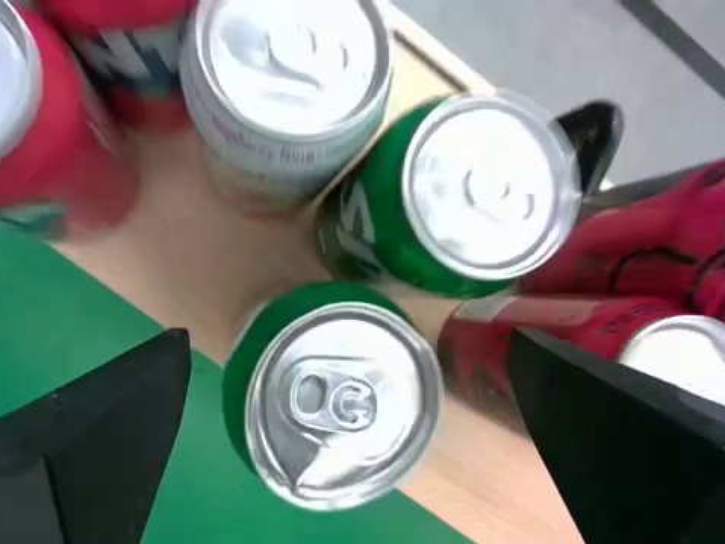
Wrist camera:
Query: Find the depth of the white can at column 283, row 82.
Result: Around 13 cm.
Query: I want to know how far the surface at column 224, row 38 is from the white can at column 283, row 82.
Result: Around 2 cm, point to point.
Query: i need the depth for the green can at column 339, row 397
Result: Depth: 13 cm.
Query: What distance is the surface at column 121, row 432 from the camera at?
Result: Looks like 7 cm.
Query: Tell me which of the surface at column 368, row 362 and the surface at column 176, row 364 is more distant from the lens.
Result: The surface at column 368, row 362 is further.
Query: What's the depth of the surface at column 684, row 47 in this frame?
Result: It's 142 cm away.
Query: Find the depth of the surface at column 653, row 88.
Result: The depth is 138 cm.
